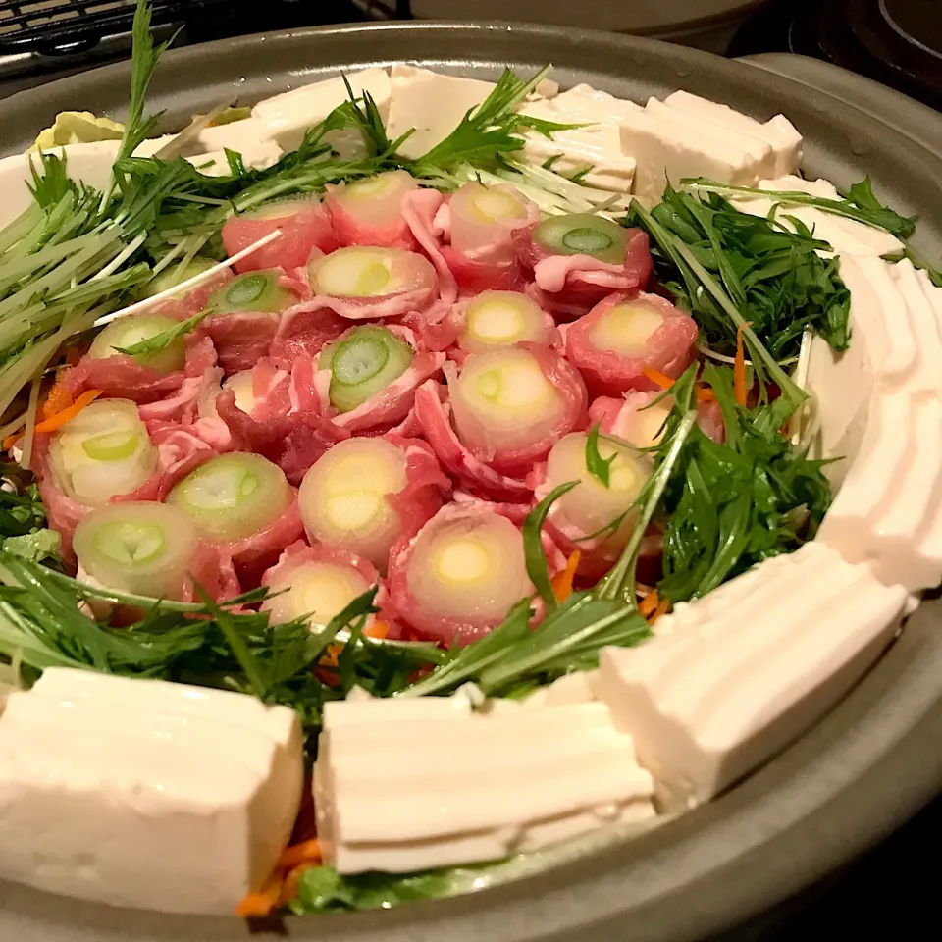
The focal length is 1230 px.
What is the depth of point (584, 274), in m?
0.29
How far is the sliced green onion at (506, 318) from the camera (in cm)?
28.7
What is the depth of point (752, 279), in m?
0.28
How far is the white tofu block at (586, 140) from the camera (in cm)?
33.7
